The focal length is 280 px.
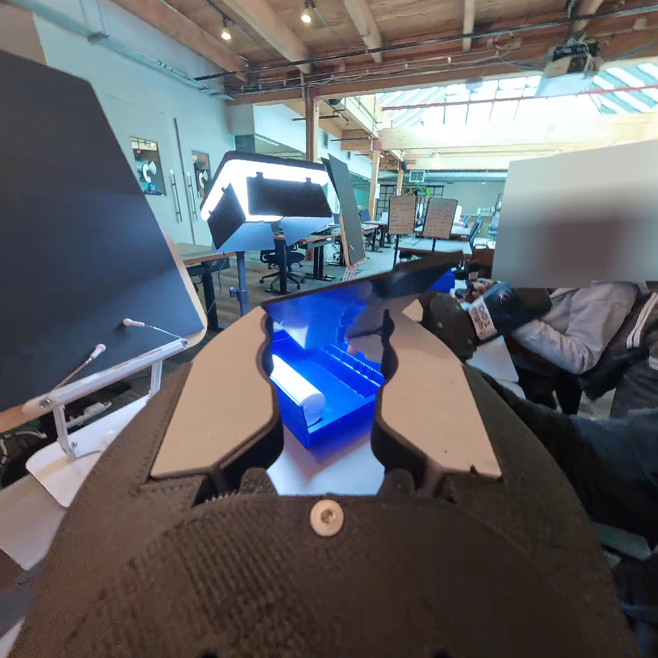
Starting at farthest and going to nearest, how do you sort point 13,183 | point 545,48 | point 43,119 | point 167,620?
point 545,48
point 43,119
point 13,183
point 167,620

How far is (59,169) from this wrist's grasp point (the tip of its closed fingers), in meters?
0.511

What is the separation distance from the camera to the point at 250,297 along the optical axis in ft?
11.865

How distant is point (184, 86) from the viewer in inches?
186.18

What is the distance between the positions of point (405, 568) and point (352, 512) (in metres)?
0.011

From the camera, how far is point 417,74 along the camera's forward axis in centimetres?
423.0

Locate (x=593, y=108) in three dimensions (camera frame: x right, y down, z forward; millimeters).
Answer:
(4091, -3402, 4266)

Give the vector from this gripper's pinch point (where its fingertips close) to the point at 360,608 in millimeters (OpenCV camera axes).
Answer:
(5, 50, -104)

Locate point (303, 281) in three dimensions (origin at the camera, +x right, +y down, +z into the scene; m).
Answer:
(-0.414, -0.763, 4.471)

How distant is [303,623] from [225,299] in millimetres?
3743

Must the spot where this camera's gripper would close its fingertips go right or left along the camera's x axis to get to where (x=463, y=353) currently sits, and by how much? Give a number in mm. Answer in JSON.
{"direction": "right", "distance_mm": 141}

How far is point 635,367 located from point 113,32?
611.8cm

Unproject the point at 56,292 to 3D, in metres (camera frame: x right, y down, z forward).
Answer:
(-0.364, -0.049, 0.369)

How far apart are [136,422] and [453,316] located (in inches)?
11.87

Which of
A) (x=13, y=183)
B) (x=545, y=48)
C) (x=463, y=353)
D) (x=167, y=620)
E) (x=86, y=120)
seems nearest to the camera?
(x=167, y=620)

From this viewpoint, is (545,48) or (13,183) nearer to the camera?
(13,183)

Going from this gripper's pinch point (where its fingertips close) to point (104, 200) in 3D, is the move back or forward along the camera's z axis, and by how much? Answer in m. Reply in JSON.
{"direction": "forward", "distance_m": 0.292}

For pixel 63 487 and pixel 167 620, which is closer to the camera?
pixel 167 620

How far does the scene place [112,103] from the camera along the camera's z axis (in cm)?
388.3

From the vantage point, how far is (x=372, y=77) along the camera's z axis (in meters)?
4.439

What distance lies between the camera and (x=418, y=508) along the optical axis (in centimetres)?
5.1

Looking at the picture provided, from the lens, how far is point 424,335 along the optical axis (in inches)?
4.16

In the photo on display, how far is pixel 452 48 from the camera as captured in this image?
3945 mm

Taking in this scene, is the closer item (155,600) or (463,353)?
(155,600)

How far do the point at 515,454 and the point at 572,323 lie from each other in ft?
3.797

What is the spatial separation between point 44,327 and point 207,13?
224.02 inches

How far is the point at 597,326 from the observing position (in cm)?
87.5
